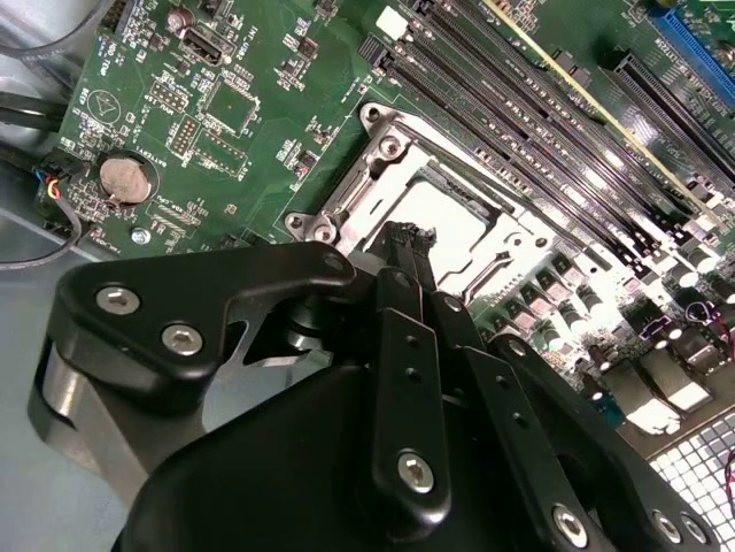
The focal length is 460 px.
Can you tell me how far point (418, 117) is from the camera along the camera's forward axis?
174 mm

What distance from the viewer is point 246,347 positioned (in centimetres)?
10.0

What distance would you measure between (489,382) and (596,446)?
26 millimetres

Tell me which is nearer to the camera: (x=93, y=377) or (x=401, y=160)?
(x=93, y=377)

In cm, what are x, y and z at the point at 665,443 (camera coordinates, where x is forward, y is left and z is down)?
(22.6, -15.1, 8.6)

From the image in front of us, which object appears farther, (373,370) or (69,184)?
(69,184)

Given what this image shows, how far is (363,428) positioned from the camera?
74 millimetres

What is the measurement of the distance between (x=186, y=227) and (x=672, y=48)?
202mm

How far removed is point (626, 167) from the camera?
183mm

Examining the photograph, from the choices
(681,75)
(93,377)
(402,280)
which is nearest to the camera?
(93,377)

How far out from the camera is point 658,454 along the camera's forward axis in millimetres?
227

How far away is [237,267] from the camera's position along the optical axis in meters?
0.10

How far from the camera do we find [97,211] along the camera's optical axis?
195 millimetres

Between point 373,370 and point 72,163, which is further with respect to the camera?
point 72,163

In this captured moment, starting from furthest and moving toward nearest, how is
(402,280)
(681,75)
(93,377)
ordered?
(681,75), (402,280), (93,377)

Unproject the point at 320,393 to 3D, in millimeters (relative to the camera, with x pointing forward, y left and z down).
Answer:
(81, 8, 22)

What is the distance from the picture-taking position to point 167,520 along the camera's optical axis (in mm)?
52

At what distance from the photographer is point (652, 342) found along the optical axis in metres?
0.22

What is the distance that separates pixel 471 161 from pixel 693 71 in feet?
0.28

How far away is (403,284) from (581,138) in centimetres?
10.5

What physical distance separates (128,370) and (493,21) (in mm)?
155

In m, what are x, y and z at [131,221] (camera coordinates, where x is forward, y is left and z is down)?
(0.198, 0.102, -0.022)

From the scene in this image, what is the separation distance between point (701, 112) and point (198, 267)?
7.63 inches
